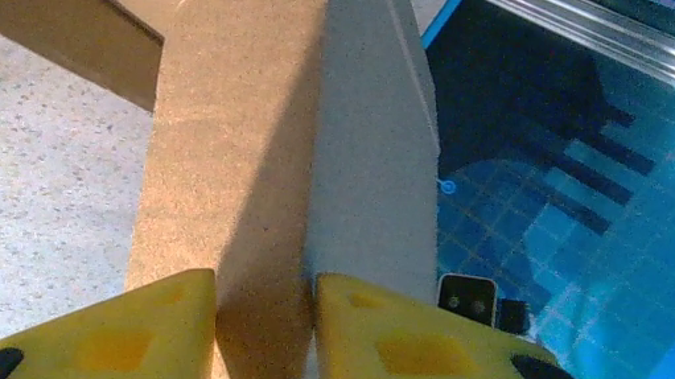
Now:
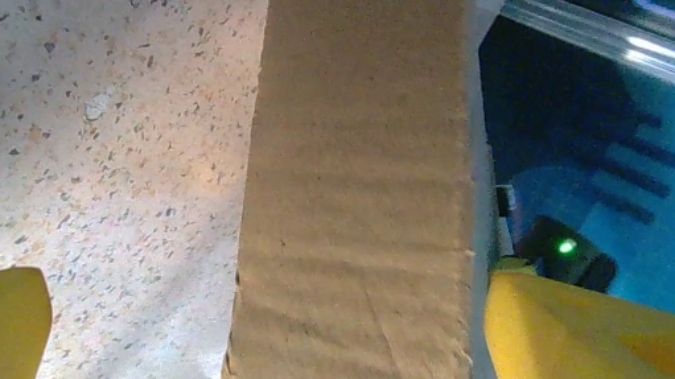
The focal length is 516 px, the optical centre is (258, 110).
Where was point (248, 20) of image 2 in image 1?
out of view
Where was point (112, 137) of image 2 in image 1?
out of view
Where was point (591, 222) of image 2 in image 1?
[537, 225]
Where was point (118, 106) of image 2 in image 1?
out of view
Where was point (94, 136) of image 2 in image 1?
out of view
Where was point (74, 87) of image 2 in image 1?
out of view
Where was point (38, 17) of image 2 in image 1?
out of view
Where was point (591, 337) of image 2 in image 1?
on the gripper
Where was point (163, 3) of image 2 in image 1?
out of view
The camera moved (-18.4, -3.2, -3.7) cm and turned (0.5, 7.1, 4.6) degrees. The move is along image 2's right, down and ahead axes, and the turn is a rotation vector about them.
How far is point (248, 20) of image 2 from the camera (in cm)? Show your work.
Match in image 1: out of view, so can't triangulate
Depth ≈ 17.8 cm
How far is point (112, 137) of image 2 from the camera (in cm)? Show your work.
Match in image 1: out of view, so can't triangulate
Depth ≈ 14.7 cm
